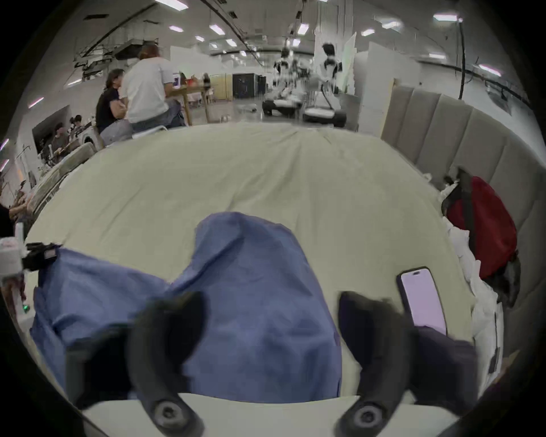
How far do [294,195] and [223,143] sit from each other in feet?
1.05

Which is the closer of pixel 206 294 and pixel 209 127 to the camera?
pixel 206 294

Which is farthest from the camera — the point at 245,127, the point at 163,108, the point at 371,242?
the point at 163,108

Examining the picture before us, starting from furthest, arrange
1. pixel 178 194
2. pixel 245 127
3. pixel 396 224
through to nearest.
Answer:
1. pixel 245 127
2. pixel 178 194
3. pixel 396 224

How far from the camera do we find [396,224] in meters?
0.23

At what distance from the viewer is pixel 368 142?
0.57m

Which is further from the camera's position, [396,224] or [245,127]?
[245,127]

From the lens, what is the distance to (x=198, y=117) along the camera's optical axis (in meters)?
3.06

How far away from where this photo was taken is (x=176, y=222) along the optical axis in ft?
0.72

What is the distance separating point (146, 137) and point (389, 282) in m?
1.05

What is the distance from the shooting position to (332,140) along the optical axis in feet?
1.70

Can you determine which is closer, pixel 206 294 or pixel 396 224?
pixel 206 294

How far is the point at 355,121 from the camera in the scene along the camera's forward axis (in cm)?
215.4

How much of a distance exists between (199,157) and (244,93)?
23.481 feet

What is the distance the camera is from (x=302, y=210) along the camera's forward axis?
250mm

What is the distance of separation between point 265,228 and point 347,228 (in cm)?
12.5

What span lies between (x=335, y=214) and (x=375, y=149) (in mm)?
468

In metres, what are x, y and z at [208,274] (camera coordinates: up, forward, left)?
(-0.064, 0.168, 0.073)

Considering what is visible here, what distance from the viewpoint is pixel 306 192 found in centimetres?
28.5

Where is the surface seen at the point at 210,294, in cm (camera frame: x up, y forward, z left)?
(-8.1, 15.3, 6.7)

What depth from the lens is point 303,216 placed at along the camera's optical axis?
0.789ft

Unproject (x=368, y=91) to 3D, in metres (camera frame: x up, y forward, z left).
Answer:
(1.993, 1.720, -1.487)

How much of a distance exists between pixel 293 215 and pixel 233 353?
0.637ft
